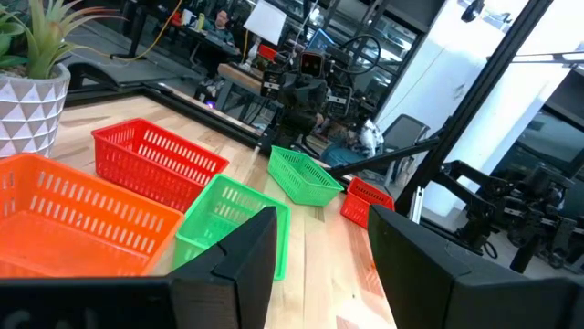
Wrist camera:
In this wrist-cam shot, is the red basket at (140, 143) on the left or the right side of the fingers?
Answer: left
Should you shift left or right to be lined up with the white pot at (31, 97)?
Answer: left
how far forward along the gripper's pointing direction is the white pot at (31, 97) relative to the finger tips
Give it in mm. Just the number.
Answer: 155
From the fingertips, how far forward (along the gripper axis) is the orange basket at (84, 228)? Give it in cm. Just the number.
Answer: 15
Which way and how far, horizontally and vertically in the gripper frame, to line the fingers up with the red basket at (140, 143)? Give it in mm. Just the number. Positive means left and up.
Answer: (249, -64)
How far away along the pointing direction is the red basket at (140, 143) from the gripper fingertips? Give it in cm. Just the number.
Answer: 34
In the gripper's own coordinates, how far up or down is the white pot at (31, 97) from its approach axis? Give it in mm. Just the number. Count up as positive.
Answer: 27
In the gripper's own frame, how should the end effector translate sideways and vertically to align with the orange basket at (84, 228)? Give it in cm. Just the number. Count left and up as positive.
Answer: (21, -10)
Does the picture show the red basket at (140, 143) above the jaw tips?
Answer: yes
